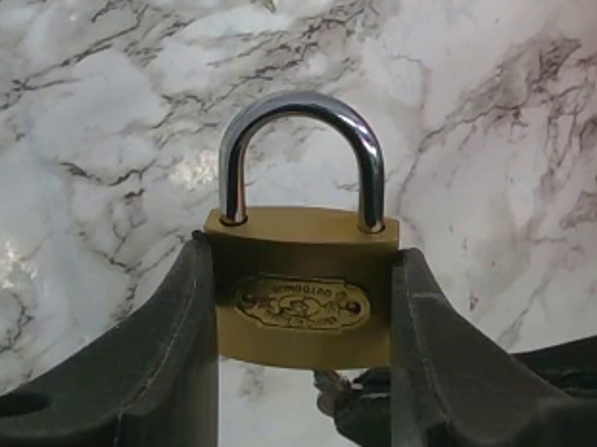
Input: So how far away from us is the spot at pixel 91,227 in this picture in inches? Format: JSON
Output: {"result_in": 9.5}
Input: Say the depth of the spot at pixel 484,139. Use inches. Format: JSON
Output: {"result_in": 14.0}
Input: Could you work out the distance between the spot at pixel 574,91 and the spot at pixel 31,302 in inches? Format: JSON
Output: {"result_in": 11.8}
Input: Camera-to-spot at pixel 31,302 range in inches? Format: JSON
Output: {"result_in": 9.2}
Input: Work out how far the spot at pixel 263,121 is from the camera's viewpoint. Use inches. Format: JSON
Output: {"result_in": 5.2}
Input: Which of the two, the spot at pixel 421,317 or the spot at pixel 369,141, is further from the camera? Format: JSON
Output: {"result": "spot at pixel 369,141"}
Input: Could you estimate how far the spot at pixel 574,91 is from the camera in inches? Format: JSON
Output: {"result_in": 15.7}
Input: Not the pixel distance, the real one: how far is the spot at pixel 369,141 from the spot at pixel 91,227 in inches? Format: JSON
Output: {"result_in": 5.4}
